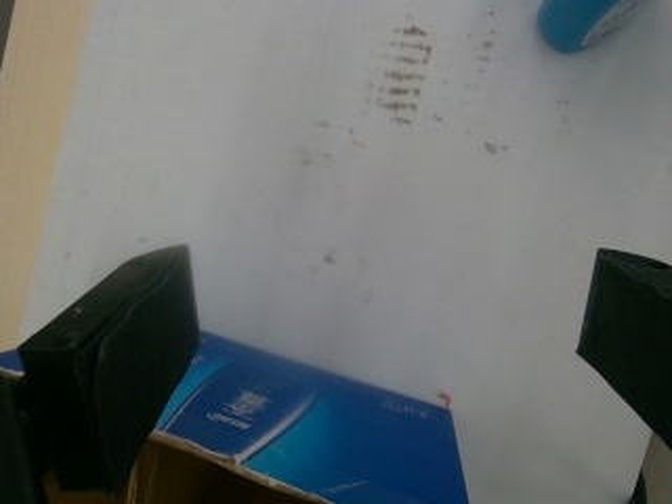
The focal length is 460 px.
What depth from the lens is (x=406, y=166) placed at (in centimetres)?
33.6

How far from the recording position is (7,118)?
404 millimetres

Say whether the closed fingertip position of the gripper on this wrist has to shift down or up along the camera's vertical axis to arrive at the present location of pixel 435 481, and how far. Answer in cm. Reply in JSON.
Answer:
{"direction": "down", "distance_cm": 10.8}

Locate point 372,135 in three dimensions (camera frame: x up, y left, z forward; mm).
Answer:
(87, -28, 339)

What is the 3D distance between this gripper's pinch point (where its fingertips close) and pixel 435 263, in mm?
230

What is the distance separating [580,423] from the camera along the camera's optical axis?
320 mm

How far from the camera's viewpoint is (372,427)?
0.269 metres

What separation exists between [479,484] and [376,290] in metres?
0.161

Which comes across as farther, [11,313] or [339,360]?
[11,313]

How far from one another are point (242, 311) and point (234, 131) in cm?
14.2

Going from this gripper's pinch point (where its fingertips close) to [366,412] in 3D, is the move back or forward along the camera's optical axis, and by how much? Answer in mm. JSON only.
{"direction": "forward", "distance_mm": 175}

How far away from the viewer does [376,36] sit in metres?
0.337

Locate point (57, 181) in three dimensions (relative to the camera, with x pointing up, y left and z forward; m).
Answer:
(0.059, 0.233, 0.382)

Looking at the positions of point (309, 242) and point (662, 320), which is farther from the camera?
point (309, 242)

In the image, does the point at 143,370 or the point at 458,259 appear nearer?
the point at 143,370

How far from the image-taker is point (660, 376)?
72 millimetres

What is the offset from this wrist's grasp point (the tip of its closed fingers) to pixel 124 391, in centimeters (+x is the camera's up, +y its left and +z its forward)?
(-1.5, 4.4, -4.3)

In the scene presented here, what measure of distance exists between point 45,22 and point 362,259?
0.344 metres

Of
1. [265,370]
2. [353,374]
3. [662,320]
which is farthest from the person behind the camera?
[353,374]

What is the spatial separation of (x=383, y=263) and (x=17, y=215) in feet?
1.073

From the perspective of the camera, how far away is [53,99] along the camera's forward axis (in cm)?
39.4

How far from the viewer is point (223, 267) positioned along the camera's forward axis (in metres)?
0.360

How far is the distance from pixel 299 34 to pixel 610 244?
27.5 centimetres

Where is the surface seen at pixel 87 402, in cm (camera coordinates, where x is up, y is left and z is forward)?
(-2.0, 3.3, 6.1)

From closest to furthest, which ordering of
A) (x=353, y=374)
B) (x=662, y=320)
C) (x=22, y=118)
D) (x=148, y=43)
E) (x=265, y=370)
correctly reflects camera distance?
(x=662, y=320) < (x=265, y=370) < (x=353, y=374) < (x=148, y=43) < (x=22, y=118)

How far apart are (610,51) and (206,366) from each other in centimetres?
34.8

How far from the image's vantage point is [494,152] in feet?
1.068
